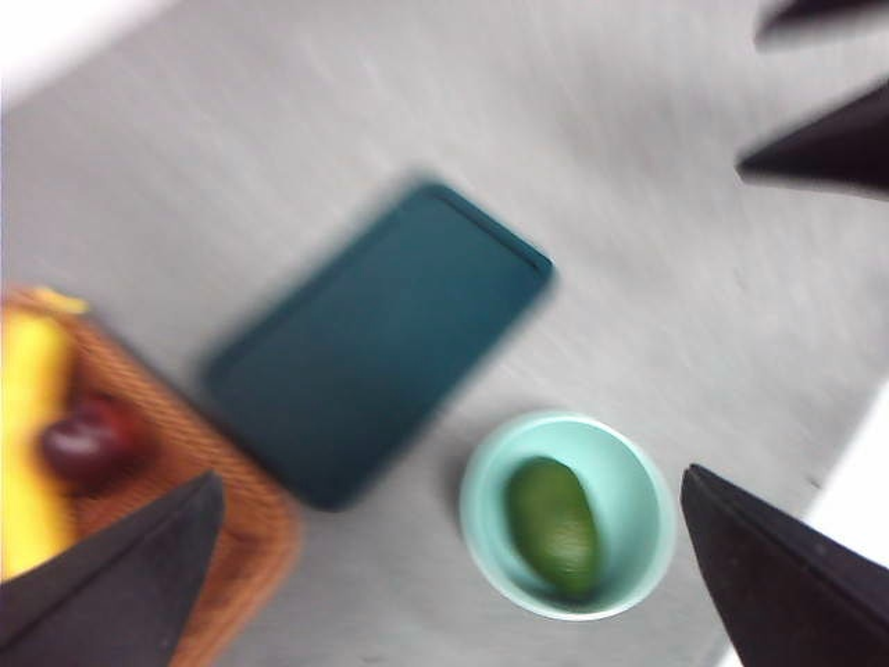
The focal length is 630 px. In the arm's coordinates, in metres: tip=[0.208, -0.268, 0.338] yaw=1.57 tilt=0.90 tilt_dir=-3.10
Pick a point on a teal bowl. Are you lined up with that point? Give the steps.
Teal bowl: at (628, 492)
Where the gripper would land if lowered vertically: (486, 642)
Gap right in the image ≈ 0.093 m
Gap up in the image ≈ 0.081 m
Image right, in the arm's axes = (cos(yaw), sin(yaw)) = (cos(1.57), sin(1.57)) = (0.001, 1.000)
Image up, in the arm's axes = (-sin(yaw), cos(yaw)) = (-1.000, 0.001)
Move = gap right · image right + gap up · image up = 0.093 · (0.001, 1.000) + 0.081 · (-1.000, 0.001) = (-0.081, 0.093) m
New position = tip + move = (0.208, -0.268) + (-0.081, 0.093) = (0.127, -0.175) m
Distance to move = √((-0.081)² + 0.093²) = 0.123 m
Lined up (within 0.02 m)? 0.123 ≥ 0.02, so no
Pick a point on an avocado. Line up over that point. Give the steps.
Avocado: at (553, 531)
Where the gripper would land if lowered vertically: (486, 642)
Gap right in the image ≈ 0.043 m
Gap up in the image ≈ 0.057 m
Image right, in the arm's axes = (cos(yaw), sin(yaw)) = (cos(1.57), sin(1.57)) = (0.001, 1.000)
Image up, in the arm's axes = (-sin(yaw), cos(yaw)) = (-1.000, 0.001)
Move = gap right · image right + gap up · image up = 0.043 · (0.001, 1.000) + 0.057 · (-1.000, 0.001) = (-0.057, 0.043) m
New position = tip + move = (0.208, -0.268) + (-0.057, 0.043) = (0.151, -0.225) m
Distance to move = √((-0.057)² + 0.043²) = 0.071 m
Lined up before the move (within 0.02 m)? 0.071 ≥ 0.02, so no
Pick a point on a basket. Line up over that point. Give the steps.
Basket: at (257, 545)
Where the gripper would land if lowered vertically: (486, 642)
Gap right in the image ≈ -0.147 m
Gap up in the image ≈ 0.055 m
Image right, in the arm's axes = (cos(yaw), sin(yaw)) = (cos(1.57), sin(1.57)) = (0.001, 1.000)
Image up, in the arm's axes = (-sin(yaw), cos(yaw)) = (-1.000, 0.001)
Move = gap right · image right + gap up · image up = -0.147 · (0.001, 1.000) + 0.055 · (-1.000, 0.001) = (-0.055, -0.147) m
New position = tip + move = (0.208, -0.268) + (-0.055, -0.147) = (0.153, -0.415) m
Distance to move = √((-0.055)² + (-0.147)²) = 0.157 m
Lined up before the move (within 0.02 m)? 0.157 ≥ 0.02, so no
